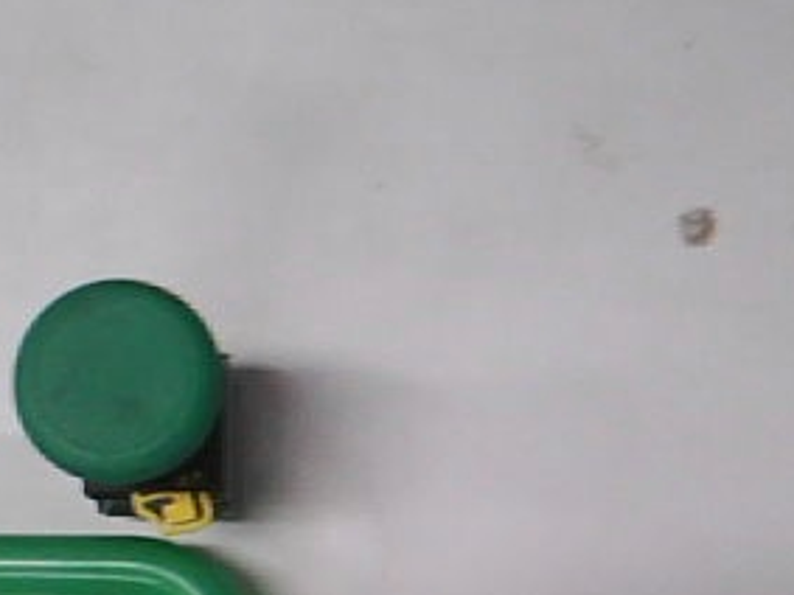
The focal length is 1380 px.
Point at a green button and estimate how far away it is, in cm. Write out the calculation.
Position in the image: (119, 363)
Edge pixels: (15, 383), (220, 383)
Apparent size = 220 - 15 = 205 px
True size: about 3.7 cm
Depth = focal length * true size / apparent size = 1380 * 3.7 / 205 = 24.9 cm
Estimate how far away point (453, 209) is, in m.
0.340
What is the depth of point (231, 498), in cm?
32.2
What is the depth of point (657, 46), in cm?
35.0
